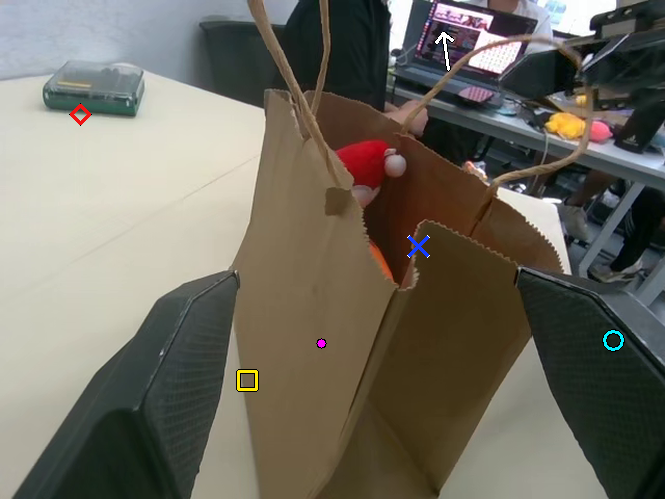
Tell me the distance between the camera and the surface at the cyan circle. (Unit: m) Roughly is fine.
Somewhere near 0.07 m.
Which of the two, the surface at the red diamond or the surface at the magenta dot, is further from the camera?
It would be the surface at the red diamond.
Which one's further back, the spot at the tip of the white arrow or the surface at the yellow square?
Probably the spot at the tip of the white arrow.
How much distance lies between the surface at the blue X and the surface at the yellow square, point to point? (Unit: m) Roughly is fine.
That's roughly 0.16 m.
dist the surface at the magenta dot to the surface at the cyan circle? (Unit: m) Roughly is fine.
About 0.10 m.
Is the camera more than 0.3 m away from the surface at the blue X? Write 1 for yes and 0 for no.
0
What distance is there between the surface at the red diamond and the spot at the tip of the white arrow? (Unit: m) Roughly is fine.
Approximately 1.09 m.
